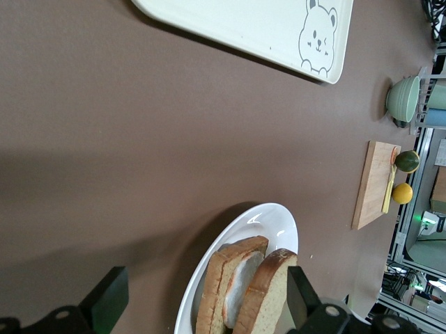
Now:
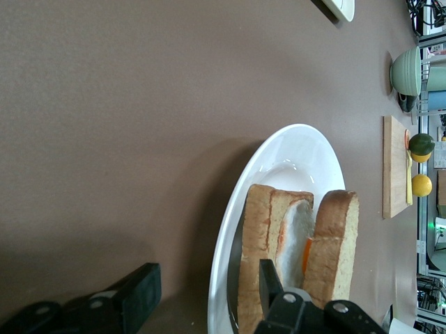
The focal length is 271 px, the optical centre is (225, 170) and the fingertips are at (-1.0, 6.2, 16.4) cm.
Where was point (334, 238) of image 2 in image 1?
[261, 292]
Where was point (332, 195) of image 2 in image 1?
[267, 261]
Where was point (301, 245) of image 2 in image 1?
[245, 286]
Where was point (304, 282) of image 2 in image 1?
[238, 314]
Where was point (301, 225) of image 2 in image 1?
[248, 272]
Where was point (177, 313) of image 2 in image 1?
[159, 322]
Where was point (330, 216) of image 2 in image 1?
[261, 279]
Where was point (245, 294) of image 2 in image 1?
[201, 317]
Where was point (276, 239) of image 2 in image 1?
[226, 285]
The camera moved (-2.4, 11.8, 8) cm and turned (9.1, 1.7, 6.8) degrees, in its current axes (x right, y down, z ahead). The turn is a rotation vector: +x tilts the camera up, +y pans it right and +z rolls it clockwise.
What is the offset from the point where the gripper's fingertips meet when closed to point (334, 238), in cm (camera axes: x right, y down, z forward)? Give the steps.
Same point in image 1: (261, 292)
Lens distortion: small
Without the rotation = (261, 292) rotated by (-9.1, -1.7, -6.8) degrees = (274, 342)
Parallax in y = 342 − 238 = 104 px
Pixels from centre = 342 − 170 = 172 px
Depth = (focal length × move down − pixels from centre × move ahead) / parallax = (271 × 11.8 − 172 × 8) / 104 = (3197.8 − 1376) / 104 = 1821.8 / 104 = 17.5 cm
Right of the camera = (x − centre x) × depth / focal length = (334 − 225) × 17.5 / 271 = 7.0 cm
Down from the camera = (y − centre y) × depth / focal length = (238 − 170) × 17.5 / 271 = 4.4 cm
Offset = (right, down, depth) − fingertips = (7.0, 4.4, 17.5) − (-1.0, 6.2, 16.4) = (8.0, -1.8, 1.1) cm
Between the fingers? no
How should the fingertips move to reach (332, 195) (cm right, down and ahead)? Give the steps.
Same point in image 1: (267, 261)
Lens distortion: small
Without the rotation = (267, 261) rotated by (-9.1, -1.7, -6.8) degrees = (275, 306)
Parallax in y = 306 − 195 = 111 px
Pixels from centre = 306 − 170 = 136 px
Depth = (focal length × move down − pixels from centre × move ahead) / parallax = (271 × 11.8 − 136 × 8) / 111 = (3197.8 − 1088) / 111 = 2109.8 / 111 = 19.0 cm
Right of the camera = (x − centre x) × depth / focal length = (332 − 225) × 19.0 / 271 = 7.5 cm
Down from the camera = (y − centre y) × depth / focal length = (195 − 170) × 19.0 / 271 = 1.8 cm
Offset = (right, down, depth) − fingertips = (7.5, 1.8, 19.0) − (-1.0, 6.2, 16.4) = (8.5, -4.4, 2.6) cm
Between the fingers? no
